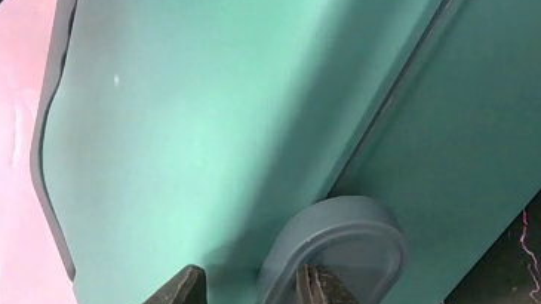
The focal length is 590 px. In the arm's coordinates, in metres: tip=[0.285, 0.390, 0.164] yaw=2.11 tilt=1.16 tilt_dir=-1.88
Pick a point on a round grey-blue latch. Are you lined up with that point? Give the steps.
Round grey-blue latch: at (350, 235)
Where the gripper would land if lowered straight down: (269, 272)
Offset right in the picture: about 0.018 m
Offset up in the picture: about 0.011 m
Picture right, in the arm's axes = (cos(yaw), sin(yaw)) = (cos(2.11), sin(2.11)) = (-0.513, 0.858)
Picture up, in the arm's axes = (-sin(yaw), cos(yaw)) = (-0.858, -0.513)
Move = offset right * picture right + offset up * picture up = 0.018 * (-0.513, 0.858) + 0.011 * (-0.858, -0.513) = (-0.019, 0.010) m
New position = tip + move = (0.285, 0.390) + (-0.019, 0.010) = (0.266, 0.400) m
Length of the move = sqrt((-0.019)^2 + 0.010^2) = 0.021 m
Lined up (within 0.02 m)? 0.021 >= 0.02, so no
